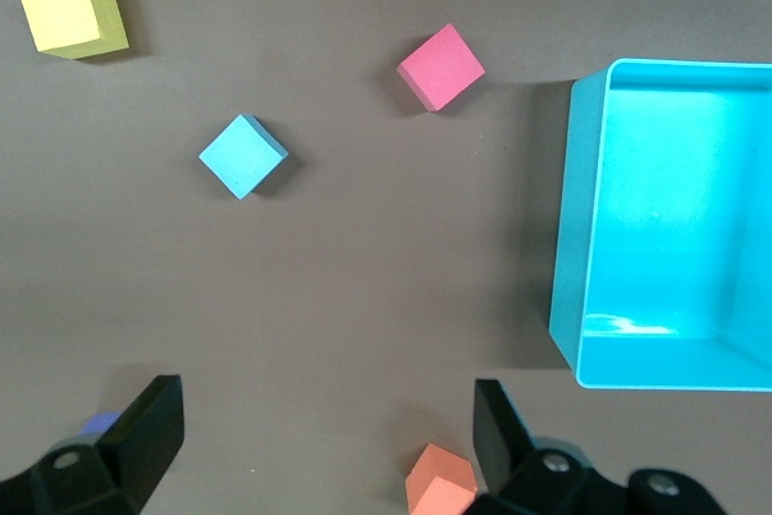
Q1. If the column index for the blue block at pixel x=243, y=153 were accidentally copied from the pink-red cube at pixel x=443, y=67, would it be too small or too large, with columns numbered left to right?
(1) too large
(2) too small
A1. 1

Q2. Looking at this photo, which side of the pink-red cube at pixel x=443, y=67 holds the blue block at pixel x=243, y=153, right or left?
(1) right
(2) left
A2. 2

